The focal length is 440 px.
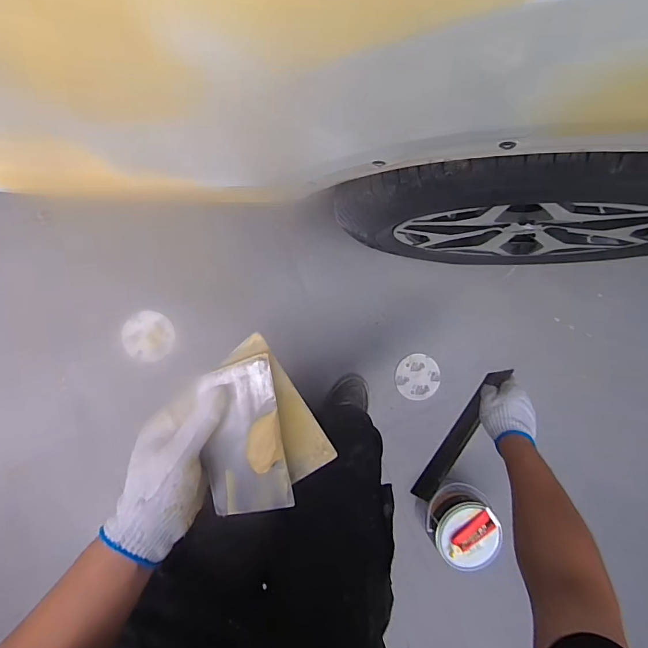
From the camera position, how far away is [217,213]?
107.2 centimetres

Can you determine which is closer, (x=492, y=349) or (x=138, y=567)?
(x=138, y=567)

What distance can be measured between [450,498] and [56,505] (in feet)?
3.128

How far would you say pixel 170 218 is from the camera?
1060mm

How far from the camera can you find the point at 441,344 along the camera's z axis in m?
1.150

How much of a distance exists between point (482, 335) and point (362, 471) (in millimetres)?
695

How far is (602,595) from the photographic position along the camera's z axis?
41.2cm

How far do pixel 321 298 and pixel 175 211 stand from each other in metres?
0.413

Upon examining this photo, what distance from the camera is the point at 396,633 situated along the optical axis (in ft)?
3.765

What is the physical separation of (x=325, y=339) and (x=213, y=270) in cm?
33.6

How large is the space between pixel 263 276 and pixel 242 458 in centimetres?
77.9

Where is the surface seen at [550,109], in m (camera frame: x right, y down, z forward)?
(0.176, -0.166, 0.337)

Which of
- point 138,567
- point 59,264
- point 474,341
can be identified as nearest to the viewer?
point 138,567

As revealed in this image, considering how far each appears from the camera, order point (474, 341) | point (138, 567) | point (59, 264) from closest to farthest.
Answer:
point (138, 567)
point (59, 264)
point (474, 341)

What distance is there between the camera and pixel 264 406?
385 mm

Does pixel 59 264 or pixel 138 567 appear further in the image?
pixel 59 264

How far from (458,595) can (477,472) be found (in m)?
0.311

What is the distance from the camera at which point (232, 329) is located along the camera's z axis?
1.153 metres

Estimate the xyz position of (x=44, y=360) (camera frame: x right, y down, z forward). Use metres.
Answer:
(-0.672, 0.087, 1.059)

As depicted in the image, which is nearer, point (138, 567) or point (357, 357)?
point (138, 567)

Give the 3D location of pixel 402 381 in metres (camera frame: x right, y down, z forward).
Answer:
(0.203, 0.149, 1.129)

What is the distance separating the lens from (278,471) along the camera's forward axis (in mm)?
388

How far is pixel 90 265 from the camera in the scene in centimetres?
106.2
